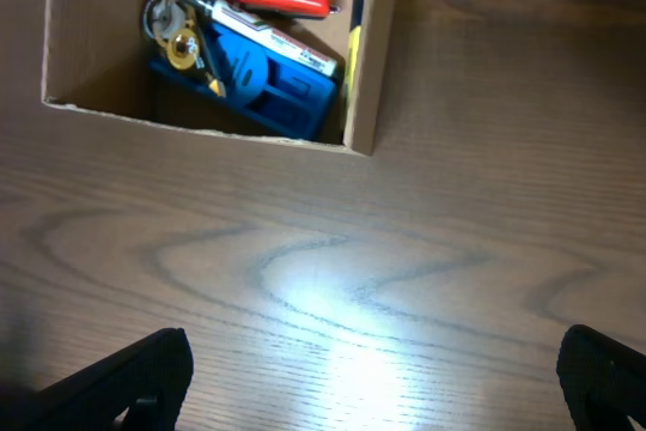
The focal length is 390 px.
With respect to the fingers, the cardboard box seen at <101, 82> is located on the left.
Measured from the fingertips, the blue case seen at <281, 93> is 23.9 centimeters away.
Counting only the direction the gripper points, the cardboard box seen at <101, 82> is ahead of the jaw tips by 20.5 centimeters.
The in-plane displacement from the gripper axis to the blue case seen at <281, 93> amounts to 6.9 centimeters to the left and 3.3 centimeters up.
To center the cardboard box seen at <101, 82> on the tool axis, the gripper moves 18.8 centimeters to the left and 4.4 centimeters up.
